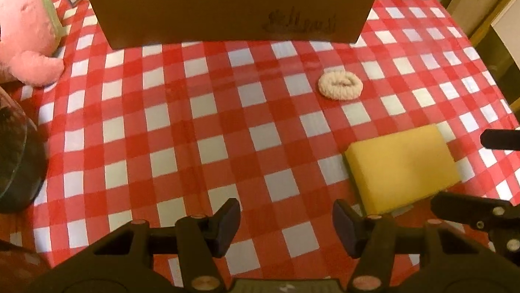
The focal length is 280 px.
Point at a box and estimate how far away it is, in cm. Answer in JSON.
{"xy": [229, 2], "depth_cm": 27.6}
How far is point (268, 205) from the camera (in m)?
0.249
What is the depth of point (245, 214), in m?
0.243
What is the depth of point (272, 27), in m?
0.318
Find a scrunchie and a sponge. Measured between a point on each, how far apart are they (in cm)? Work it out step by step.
Scrunchie: at (340, 84), depth ≈ 31.6 cm
Sponge: at (403, 172), depth ≈ 24.0 cm
Offset across the image ≈ 10.6 cm
Depth offset = 31.6 − 24.0 = 7.6 cm
Distance = √(offset across the image² + depth offset²) = √(10.6² + 7.6²) = 13.0 cm
